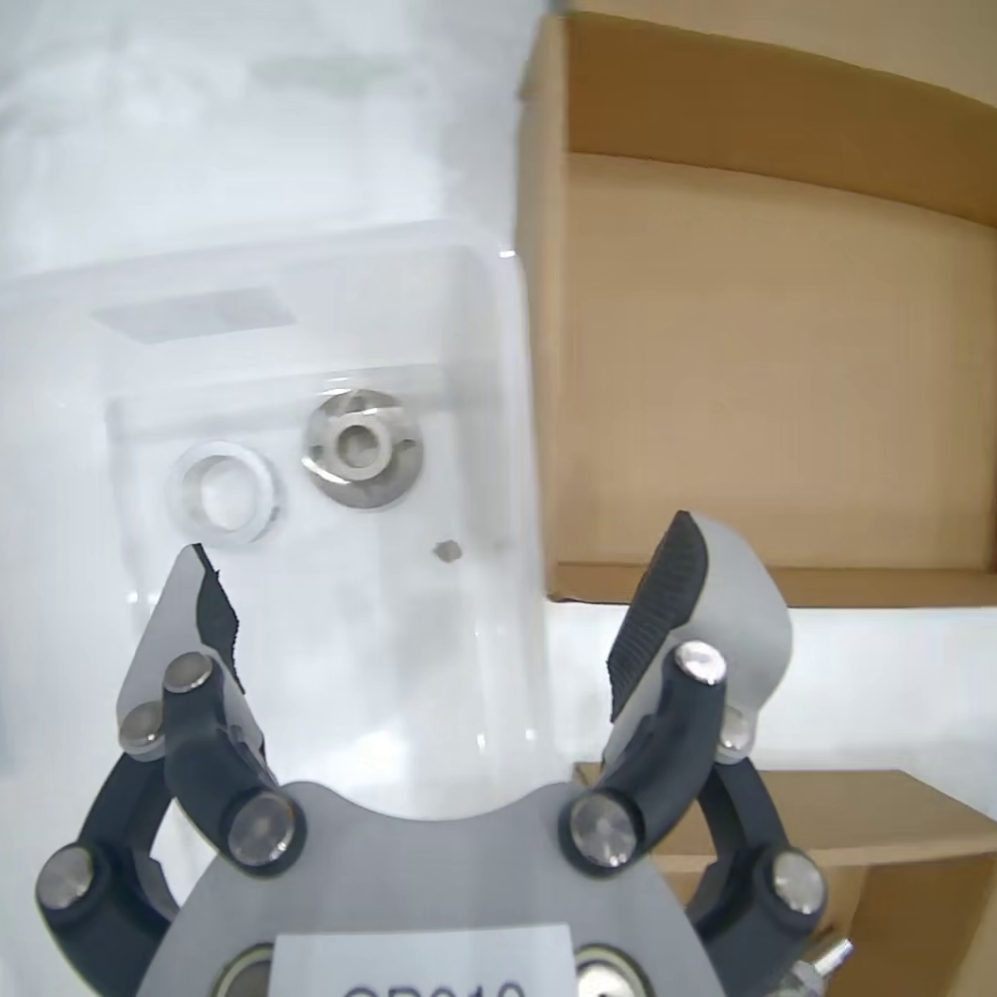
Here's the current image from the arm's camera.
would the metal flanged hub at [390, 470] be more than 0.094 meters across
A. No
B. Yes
A. No

